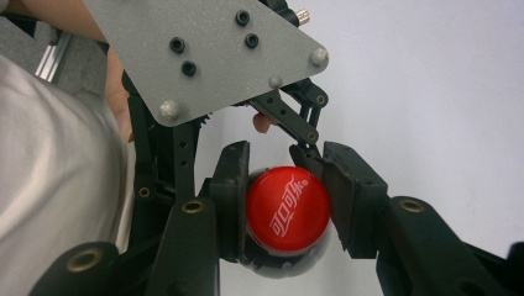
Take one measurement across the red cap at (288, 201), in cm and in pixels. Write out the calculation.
Real span: about 2.9 cm
Opposite edges: (288, 165), (288, 254)
Span in the image = 254 - 165 = 89 px
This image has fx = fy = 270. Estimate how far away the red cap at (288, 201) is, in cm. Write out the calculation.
Depth = focal length * real span / span in the image = 270 * 2.9 / 89 = 8.8 cm
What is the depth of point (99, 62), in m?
1.17
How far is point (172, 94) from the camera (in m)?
0.09
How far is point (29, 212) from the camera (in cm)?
23.4
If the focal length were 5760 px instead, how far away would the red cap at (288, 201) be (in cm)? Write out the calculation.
Depth = focal length * real span / span in the image = 5760 * 2.9 / 89 = 187.7 cm
